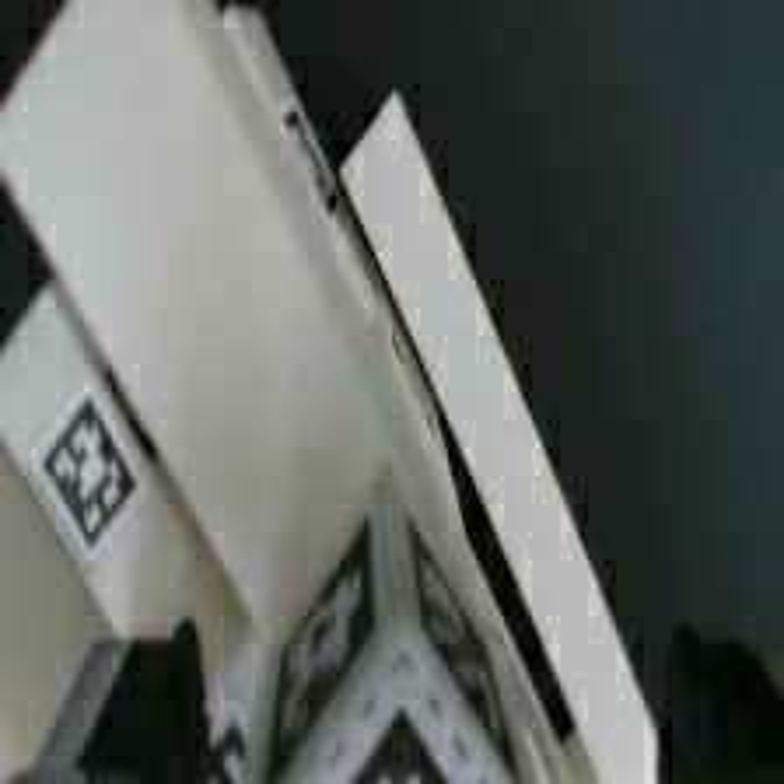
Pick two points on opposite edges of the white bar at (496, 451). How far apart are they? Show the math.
True size ≈ 2.1 cm
Edge pixels: (470, 462), (538, 434)
Size in pixels = √((538 - 470)² + (462 - 434)²) = 74 px
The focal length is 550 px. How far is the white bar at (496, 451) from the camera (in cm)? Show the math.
Distance = focal length · true size / size in pixels = 550 · 2.1 / 74 = 15.6 cm
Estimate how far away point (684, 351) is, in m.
0.197
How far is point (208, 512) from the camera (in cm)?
9.3
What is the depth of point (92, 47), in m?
0.081
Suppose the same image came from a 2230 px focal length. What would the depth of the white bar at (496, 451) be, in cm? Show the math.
Distance = focal length · true size / size in pixels = 2230 · 2.1 / 74 = 63.3 cm
